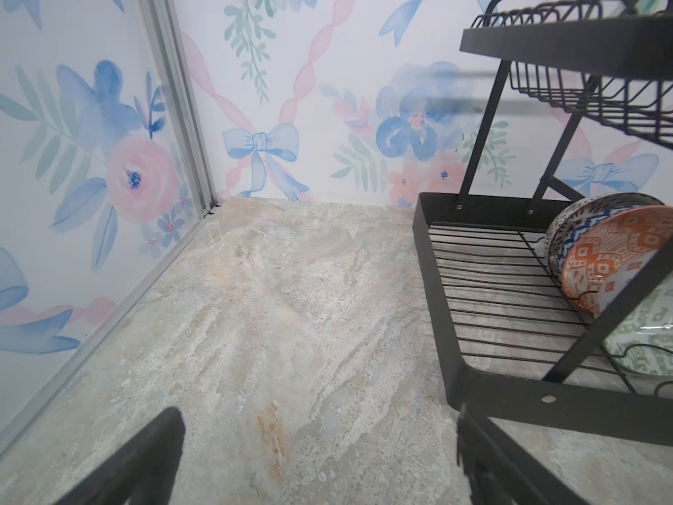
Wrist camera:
how far is point 124,285 from point 7,30 in real life
Use centimeters.
26.9

Report the depth value at point 88,43. Use centimeters.
31.3

Depth estimate for point 642,415, please. Use centimeters.
20.2

Work out how far point 7,30 is from the camera's viewpoint. Use centimeters.
23.9

